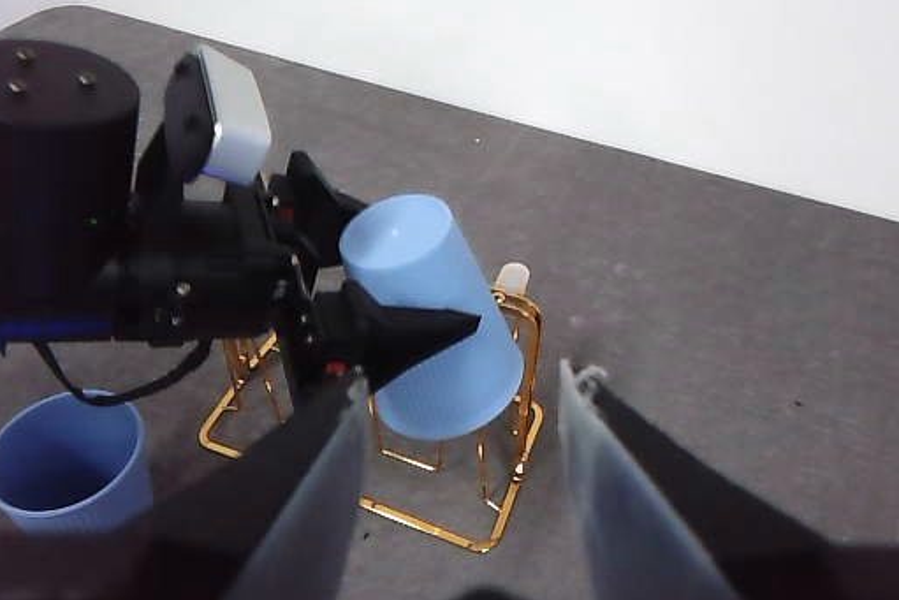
how to center the jaws on the standing cup @ (64, 458)? left or right, up or down, how much

25.0 cm left, 23.0 cm down.

For the gripper to line up with the rack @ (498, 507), what vertical move in the gripper frame is needed?

29.7 cm down.

Would you say the held cup @ (456, 375) is less than 11 cm from the gripper's fingertips? True or false?

False.

Do you need to move left to be aligned with the rack? True or false?

False.

Would the gripper still be short of the standing cup @ (64, 458) after advancing 17 cm in the direction it points? True or false?

True.

how far do the fingers have to go forward to get to the rack

Around 32.2 cm.

